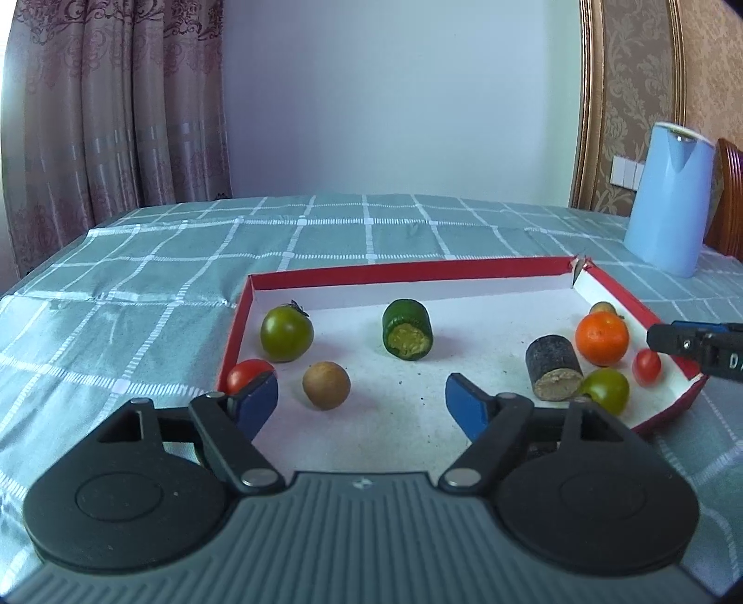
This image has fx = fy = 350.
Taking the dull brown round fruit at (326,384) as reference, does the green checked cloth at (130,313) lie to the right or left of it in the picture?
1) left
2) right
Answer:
1
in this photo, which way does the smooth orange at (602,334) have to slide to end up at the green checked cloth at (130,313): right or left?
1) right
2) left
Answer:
2
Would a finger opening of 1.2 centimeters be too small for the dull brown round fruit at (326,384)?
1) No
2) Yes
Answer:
2
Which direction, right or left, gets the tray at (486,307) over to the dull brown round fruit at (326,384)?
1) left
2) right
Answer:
1
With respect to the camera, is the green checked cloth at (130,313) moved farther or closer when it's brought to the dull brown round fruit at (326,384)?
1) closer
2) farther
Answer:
1
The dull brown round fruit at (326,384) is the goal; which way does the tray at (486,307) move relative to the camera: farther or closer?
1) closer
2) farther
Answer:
1
